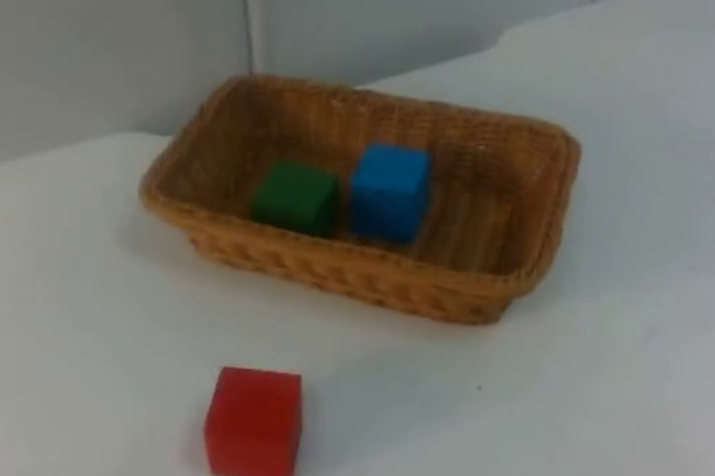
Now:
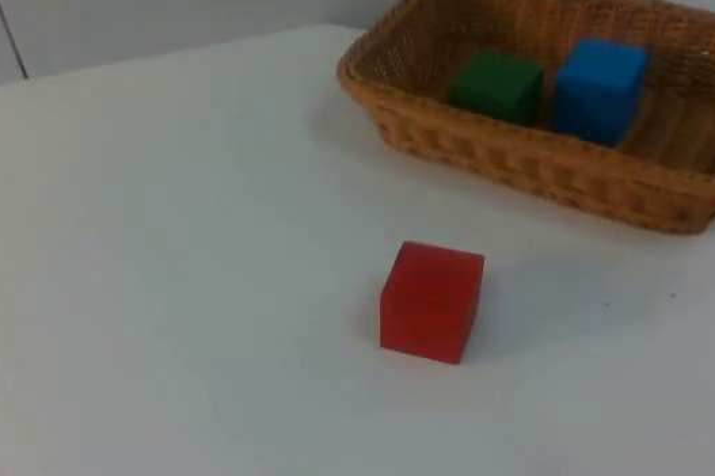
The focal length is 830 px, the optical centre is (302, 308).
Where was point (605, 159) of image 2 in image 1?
[402, 266]
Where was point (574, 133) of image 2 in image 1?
[374, 233]
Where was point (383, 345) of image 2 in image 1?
[213, 472]
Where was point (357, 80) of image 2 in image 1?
[160, 201]
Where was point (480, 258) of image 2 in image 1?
[298, 377]
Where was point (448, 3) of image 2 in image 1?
[244, 111]
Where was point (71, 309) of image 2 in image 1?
out of view
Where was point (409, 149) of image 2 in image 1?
[221, 260]
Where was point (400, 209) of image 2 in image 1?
[219, 323]
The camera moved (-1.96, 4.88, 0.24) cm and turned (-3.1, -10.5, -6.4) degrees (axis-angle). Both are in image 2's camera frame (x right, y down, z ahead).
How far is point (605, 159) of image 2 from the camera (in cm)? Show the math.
Same point in image 1: (402, 266)
Lens distortion: small
Without the rotation = (402, 266) rotated by (3.1, 10.5, 6.4) degrees = (569, 239)
Shift in y = 239 - 159 = 80 px
Pixels from centre = 239 - 308 = -69 px
Depth = (focal length · move down - pixels from centre · move ahead) / shift = (830 · 4.88 - (-69) · 0.24) / 80 = (4050.4 - (-16.56)) / 80 = 4066.96 / 80 = 50.8 cm
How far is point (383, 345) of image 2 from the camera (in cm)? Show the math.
Same point in image 1: (213, 472)
Lens distortion: small
Without the rotation = (213, 472) rotated by (3.1, 10.5, 6.4) degrees = (350, 423)
Shift in y = 423 - 345 = 78 px
Pixels from centre = 423 - 308 = 115 px
Depth = (focal length · move down - pixels from centre · move ahead) / shift = (830 · 4.88 - 115 · 0.24) / 78 = (4050.4 - 27.6) / 78 = 4022.8 / 78 = 51.6 cm
